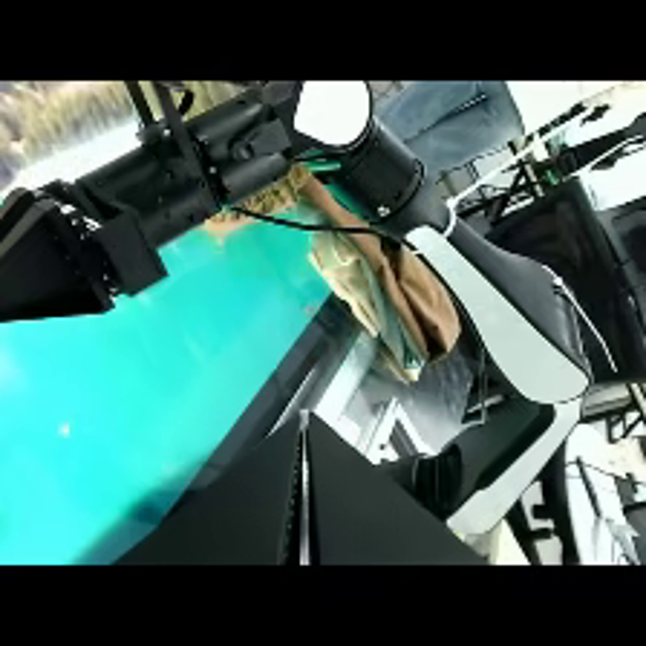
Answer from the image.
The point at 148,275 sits 40.5 centimeters from the camera.
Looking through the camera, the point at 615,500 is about 170.7 centimeters away.
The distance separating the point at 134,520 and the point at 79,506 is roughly 5.6 centimeters.
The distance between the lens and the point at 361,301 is 99.8 centimeters.
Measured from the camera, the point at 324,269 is 96.0 centimeters away.
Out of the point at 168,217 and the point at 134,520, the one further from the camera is the point at 134,520.
